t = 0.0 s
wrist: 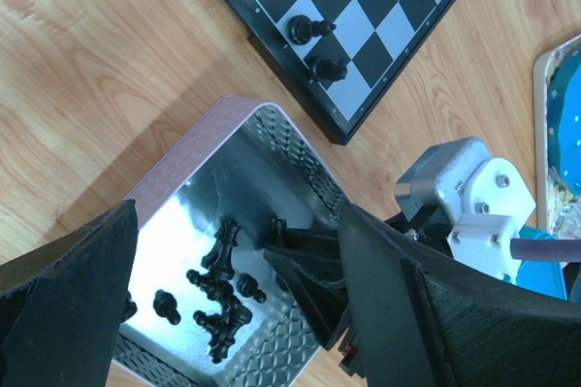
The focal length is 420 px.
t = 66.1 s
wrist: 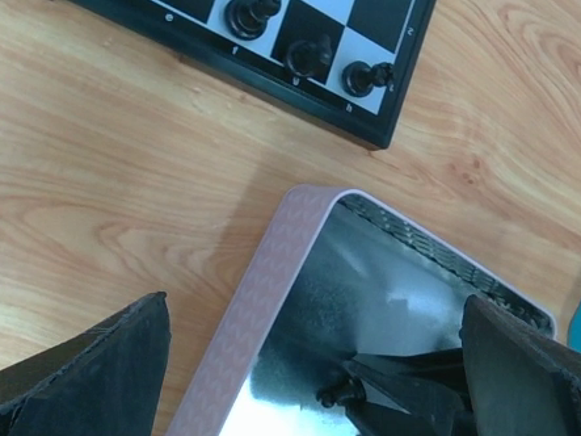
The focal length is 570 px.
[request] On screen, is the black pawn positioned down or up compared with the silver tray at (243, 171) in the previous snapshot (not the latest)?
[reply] up
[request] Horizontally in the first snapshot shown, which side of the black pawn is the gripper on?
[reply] left
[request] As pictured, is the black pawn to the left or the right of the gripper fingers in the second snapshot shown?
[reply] left
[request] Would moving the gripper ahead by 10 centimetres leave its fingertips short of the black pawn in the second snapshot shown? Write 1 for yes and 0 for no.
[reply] 1
